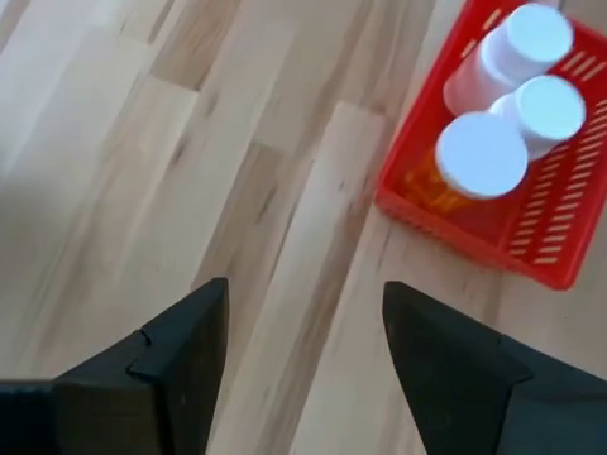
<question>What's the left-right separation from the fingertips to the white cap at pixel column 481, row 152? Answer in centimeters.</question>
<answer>Probably 9.3 cm to the right.</answer>
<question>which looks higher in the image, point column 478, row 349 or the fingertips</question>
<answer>The fingertips are higher in the image.</answer>
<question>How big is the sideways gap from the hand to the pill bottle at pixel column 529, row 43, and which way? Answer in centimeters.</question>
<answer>Something like 12.4 cm to the right.</answer>
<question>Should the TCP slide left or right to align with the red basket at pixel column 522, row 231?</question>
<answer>Right!</answer>
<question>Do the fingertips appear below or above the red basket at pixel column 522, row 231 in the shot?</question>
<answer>In the shot, the fingertips are below the red basket at pixel column 522, row 231.</answer>
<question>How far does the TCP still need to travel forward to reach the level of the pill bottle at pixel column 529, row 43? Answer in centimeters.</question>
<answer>13.9 cm more.</answer>
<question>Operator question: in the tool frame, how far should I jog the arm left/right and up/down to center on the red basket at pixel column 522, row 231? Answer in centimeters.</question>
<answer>It's 14.6 cm to the right and 3.2 cm down.</answer>
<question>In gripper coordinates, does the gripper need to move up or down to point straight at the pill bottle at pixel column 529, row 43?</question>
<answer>Go up.</answer>
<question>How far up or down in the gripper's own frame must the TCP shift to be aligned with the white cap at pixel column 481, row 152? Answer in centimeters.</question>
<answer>In the gripper's own frame, the vertical correction needed to align with the white cap at pixel column 481, row 152 is 2.3 cm up.</answer>
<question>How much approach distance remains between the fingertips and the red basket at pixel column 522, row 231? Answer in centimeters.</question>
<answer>It's 14.5 cm.</answer>
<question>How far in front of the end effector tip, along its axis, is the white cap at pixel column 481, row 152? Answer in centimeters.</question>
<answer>About 10.9 cm.</answer>
